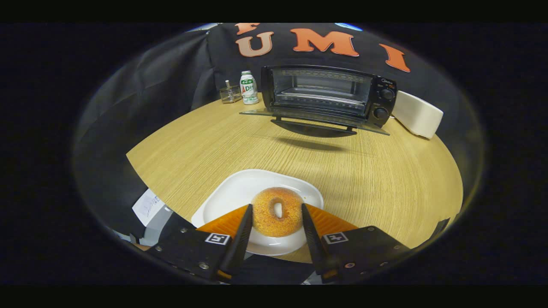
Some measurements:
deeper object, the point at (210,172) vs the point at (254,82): point at (254,82)
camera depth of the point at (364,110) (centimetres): 29.1
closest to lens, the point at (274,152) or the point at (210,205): point at (210,205)
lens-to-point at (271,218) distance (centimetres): 12.6
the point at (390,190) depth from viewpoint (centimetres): 16.7
